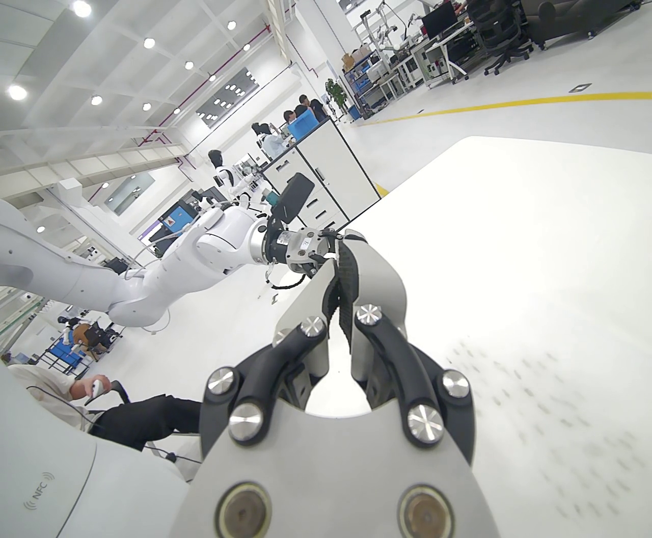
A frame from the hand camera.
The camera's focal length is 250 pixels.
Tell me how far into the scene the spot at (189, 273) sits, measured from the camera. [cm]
The spot at (189, 273) sits about 44.7 cm away.

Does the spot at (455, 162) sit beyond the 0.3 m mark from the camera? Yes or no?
Yes.

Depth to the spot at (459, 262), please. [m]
Somewhere near 0.339 m.

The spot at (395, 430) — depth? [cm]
Estimated at 6.4 cm.

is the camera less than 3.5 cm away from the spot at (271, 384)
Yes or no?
No.

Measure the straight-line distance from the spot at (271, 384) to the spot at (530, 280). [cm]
Just about 29.8 cm.

